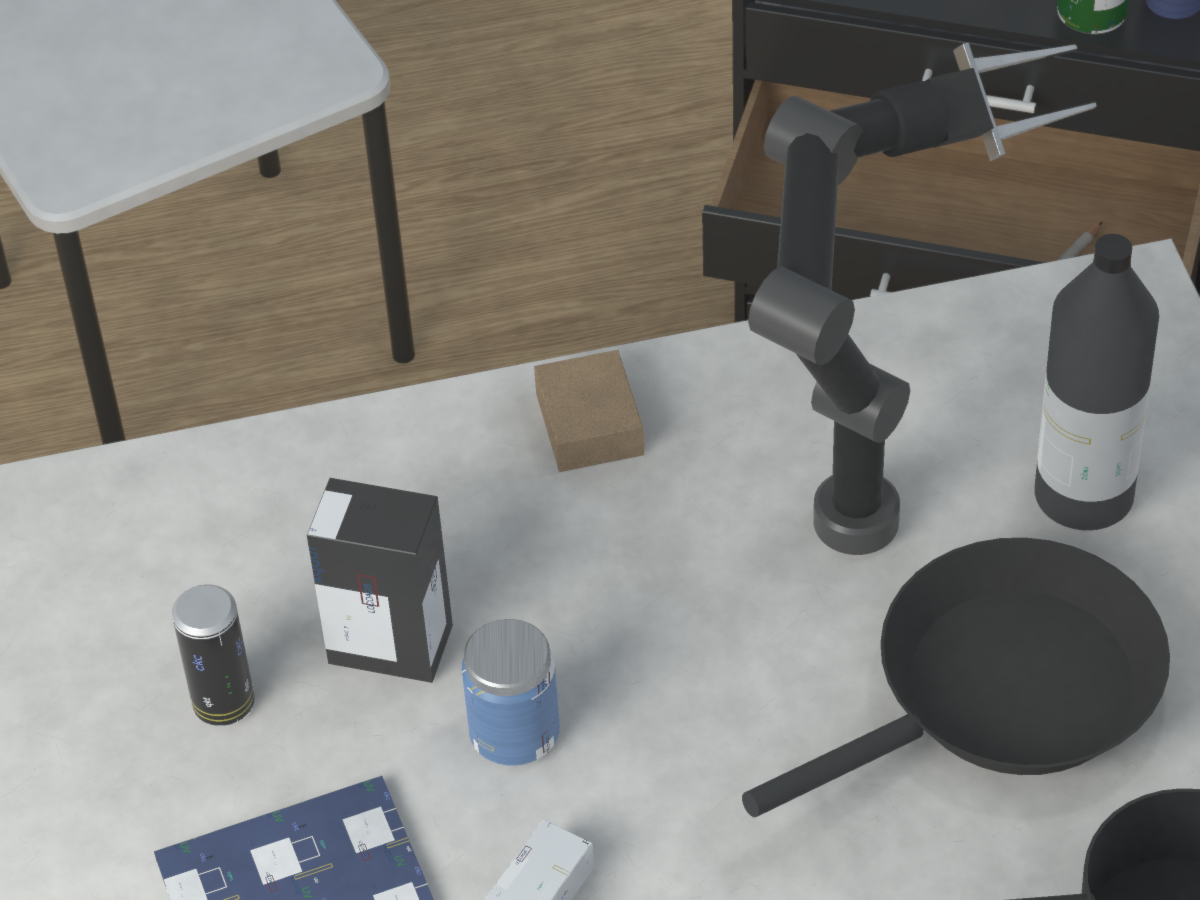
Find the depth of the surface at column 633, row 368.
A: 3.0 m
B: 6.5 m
A
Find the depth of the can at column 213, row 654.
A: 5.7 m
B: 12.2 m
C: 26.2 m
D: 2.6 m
D
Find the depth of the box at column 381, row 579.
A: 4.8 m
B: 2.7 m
B
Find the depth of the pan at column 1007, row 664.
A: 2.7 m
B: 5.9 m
A
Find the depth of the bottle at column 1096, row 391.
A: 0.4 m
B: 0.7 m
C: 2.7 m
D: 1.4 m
C
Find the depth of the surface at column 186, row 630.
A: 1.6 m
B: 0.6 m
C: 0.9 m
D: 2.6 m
D
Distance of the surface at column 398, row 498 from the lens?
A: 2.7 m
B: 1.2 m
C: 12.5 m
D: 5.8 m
A
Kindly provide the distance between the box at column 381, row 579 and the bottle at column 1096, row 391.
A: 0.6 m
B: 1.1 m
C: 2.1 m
A
